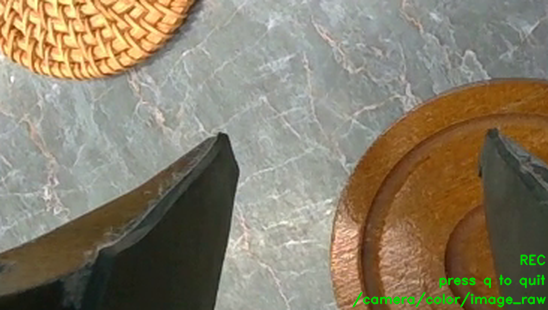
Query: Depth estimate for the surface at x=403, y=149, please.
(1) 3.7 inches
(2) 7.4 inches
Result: 2
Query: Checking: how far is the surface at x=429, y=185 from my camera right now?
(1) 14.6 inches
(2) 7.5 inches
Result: 2
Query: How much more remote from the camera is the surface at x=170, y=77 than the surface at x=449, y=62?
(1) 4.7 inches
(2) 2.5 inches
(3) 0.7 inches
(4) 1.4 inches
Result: 4
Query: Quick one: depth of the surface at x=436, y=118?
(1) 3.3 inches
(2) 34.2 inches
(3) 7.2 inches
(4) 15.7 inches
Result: 3
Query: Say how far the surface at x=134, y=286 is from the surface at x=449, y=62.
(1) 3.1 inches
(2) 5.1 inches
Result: 2
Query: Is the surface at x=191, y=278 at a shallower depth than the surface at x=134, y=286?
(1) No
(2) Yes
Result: 1
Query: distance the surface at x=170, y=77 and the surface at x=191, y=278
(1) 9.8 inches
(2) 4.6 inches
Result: 2
